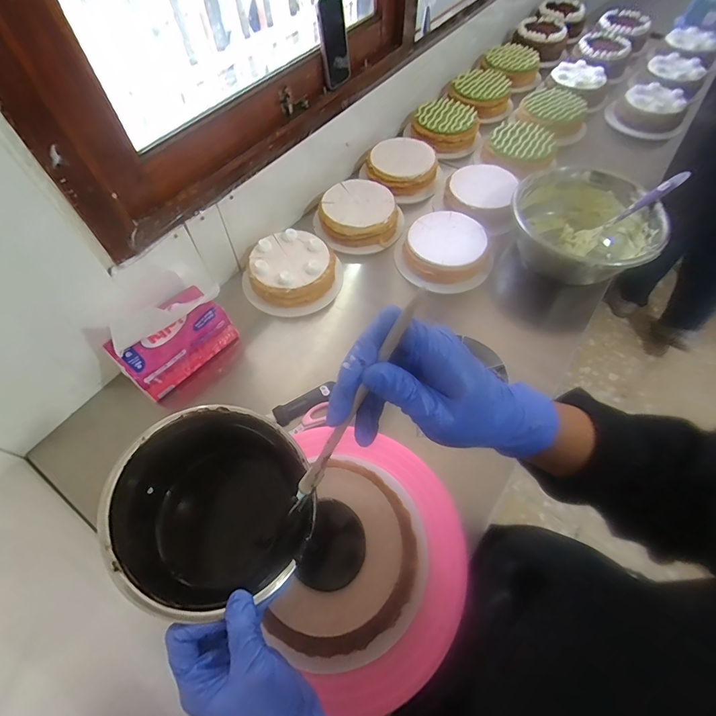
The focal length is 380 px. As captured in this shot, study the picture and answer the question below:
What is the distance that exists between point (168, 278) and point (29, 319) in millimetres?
221

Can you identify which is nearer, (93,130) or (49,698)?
(49,698)

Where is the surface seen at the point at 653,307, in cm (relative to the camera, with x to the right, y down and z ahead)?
(124.6, -21.1, 162.5)

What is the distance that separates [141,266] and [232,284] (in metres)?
0.195

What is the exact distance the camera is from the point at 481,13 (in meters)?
1.230

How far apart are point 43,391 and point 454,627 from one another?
667mm

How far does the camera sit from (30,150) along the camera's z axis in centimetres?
45.3

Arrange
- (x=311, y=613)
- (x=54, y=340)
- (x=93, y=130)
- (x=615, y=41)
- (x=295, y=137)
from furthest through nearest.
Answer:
(x=615, y=41), (x=295, y=137), (x=54, y=340), (x=93, y=130), (x=311, y=613)

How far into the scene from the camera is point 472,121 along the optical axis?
1.011 m

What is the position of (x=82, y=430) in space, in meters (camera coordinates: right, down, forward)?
(-0.477, 0.125, 0.666)

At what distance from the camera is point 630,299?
64.25 inches

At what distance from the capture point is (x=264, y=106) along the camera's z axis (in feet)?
2.340

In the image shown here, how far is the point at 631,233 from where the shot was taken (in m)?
0.807

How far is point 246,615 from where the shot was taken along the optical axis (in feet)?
0.845

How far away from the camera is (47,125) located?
45.6cm

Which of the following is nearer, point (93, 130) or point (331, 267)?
point (93, 130)

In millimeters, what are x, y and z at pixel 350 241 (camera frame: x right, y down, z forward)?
(-17, -258, 853)

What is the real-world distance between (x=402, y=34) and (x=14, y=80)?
0.853m

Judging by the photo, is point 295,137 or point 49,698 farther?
point 295,137

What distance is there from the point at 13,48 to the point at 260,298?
45.7 cm

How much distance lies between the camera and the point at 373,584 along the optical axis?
0.377m

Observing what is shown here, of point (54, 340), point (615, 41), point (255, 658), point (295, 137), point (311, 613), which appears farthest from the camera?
point (615, 41)

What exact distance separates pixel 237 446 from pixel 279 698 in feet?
0.623
